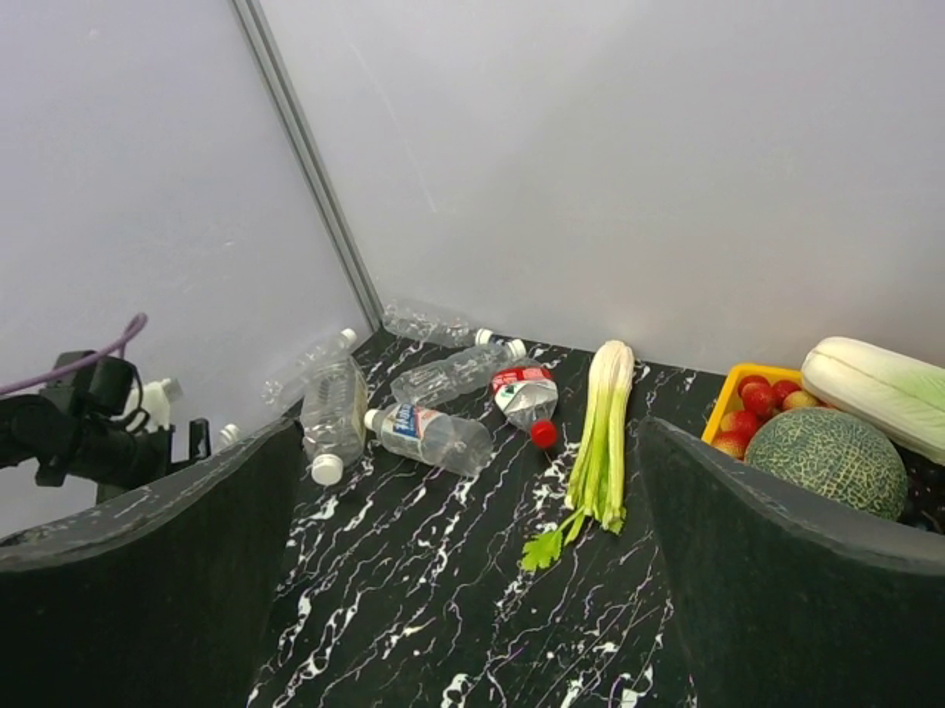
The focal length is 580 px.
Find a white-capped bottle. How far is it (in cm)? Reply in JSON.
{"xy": [428, 435], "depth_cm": 74.7}
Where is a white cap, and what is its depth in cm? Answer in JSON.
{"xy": [327, 468], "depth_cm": 76.2}
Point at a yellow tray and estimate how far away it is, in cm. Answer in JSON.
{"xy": [730, 401], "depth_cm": 66.9}
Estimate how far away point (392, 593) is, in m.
0.65
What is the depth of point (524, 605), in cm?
59.4
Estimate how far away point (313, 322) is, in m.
1.05
